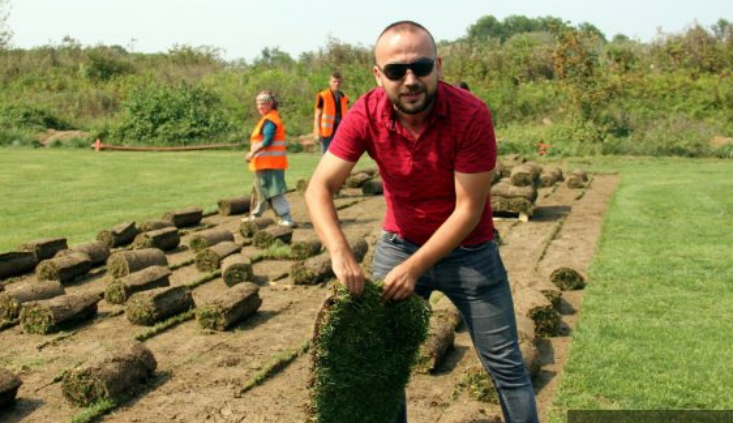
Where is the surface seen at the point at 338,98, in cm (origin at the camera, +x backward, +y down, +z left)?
(-1723, -243, 60)

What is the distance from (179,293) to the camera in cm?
822

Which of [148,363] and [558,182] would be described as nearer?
[148,363]

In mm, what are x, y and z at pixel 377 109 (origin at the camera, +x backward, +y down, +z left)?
(-4100, -525, -57)

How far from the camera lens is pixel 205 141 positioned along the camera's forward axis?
31012 millimetres

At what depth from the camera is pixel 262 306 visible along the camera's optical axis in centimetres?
867

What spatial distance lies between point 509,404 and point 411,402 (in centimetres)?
172

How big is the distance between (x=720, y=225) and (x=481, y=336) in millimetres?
10098

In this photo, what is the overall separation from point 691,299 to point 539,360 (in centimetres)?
299

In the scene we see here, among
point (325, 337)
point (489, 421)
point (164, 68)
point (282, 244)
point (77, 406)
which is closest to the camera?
point (325, 337)

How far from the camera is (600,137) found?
28.0 meters

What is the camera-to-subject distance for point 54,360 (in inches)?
272

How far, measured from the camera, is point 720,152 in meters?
25.3

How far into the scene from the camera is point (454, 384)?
20.5ft

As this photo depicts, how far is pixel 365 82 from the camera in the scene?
36326 millimetres

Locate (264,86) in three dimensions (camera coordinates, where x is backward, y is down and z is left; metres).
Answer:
(-38.32, -5.97, 4.90)

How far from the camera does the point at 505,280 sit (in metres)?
4.37

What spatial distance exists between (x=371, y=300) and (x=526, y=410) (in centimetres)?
107

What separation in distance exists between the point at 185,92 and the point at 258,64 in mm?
12271

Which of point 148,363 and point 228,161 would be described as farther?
point 228,161

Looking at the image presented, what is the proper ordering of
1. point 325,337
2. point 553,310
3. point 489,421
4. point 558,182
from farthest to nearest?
point 558,182 > point 553,310 > point 489,421 > point 325,337

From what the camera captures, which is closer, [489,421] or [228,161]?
[489,421]

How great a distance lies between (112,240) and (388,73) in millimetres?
8476
